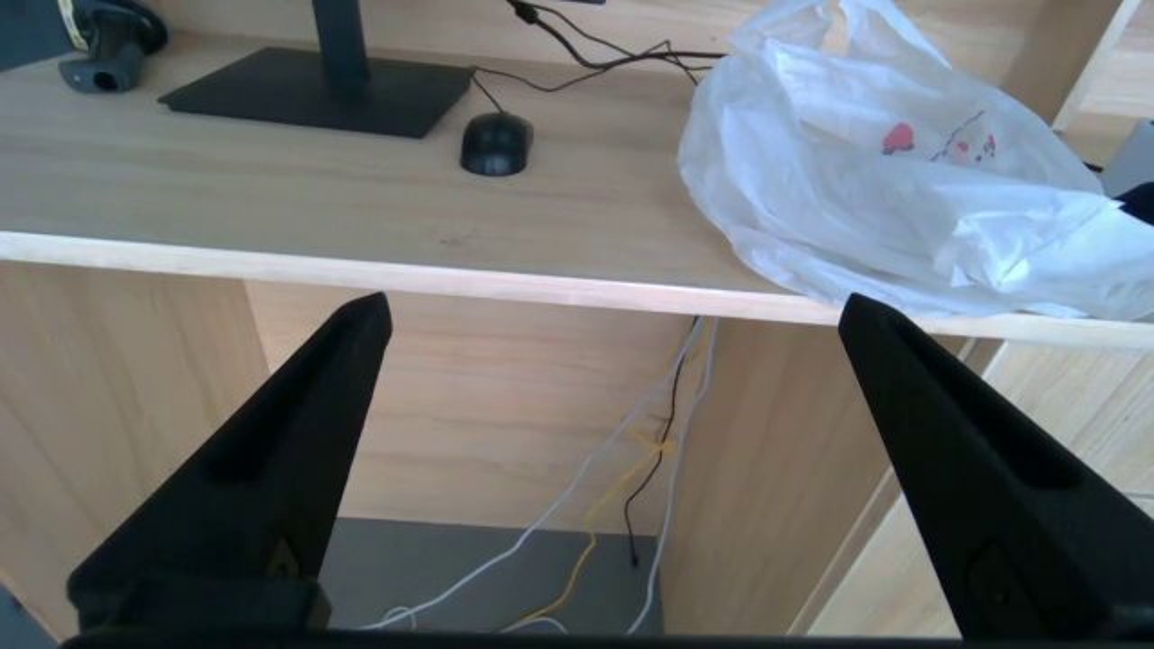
### Compute the depth of the mouse in camera coordinates.
approx. 46.1cm

### How far does the camera sit from the bag?
approx. 27.7cm

### The mouse width?
approx. 5.0cm

